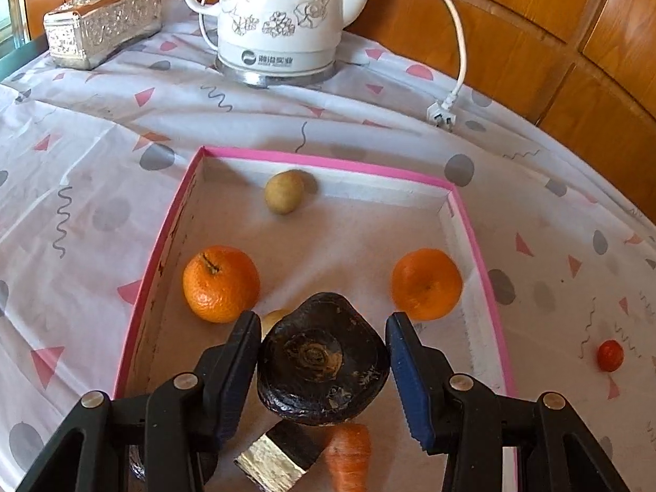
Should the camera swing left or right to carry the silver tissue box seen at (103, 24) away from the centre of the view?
right
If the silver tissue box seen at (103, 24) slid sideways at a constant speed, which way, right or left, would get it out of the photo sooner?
left
